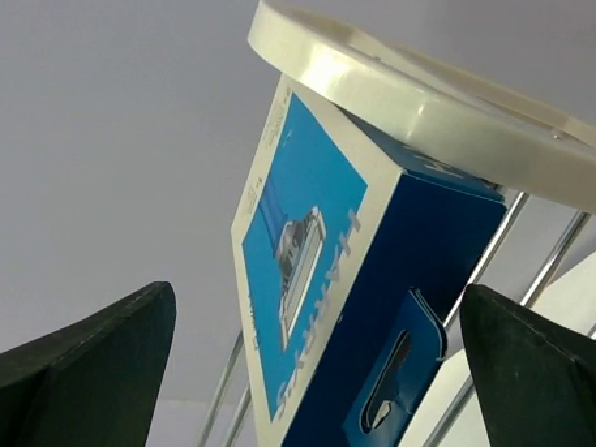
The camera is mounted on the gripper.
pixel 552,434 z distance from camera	8.7 cm
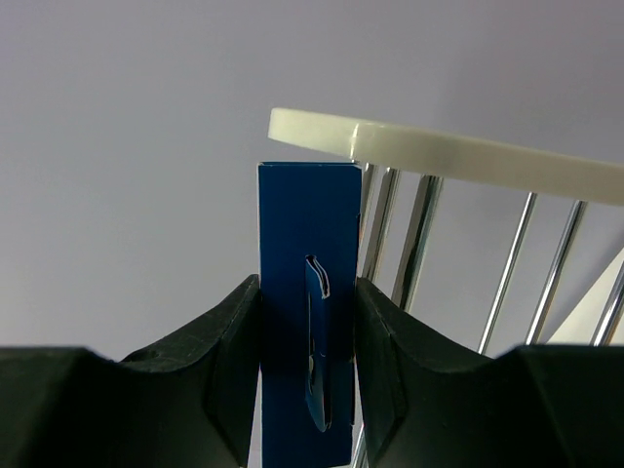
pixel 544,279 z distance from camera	49.0 cm
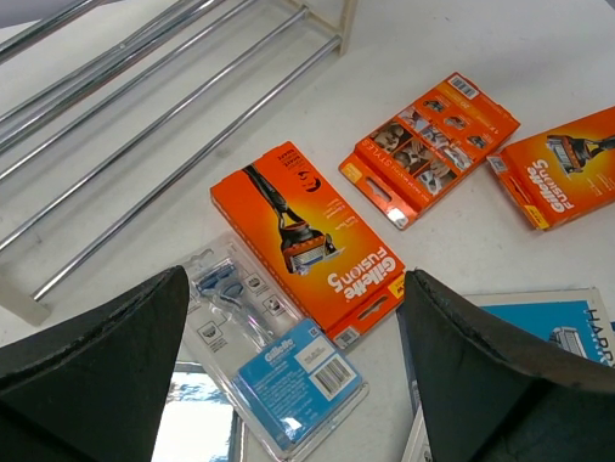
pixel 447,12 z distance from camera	63.7 cm
